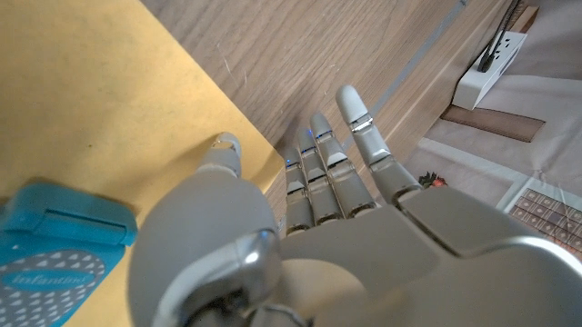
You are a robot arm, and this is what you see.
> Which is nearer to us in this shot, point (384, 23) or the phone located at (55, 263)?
the phone located at (55, 263)
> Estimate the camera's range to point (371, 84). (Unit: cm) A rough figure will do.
approximately 24 cm
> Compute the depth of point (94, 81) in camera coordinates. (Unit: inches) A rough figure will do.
approximately 4 in
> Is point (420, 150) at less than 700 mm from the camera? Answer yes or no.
yes
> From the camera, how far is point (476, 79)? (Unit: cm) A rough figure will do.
approximately 42 cm
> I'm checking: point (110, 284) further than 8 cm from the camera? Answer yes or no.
yes
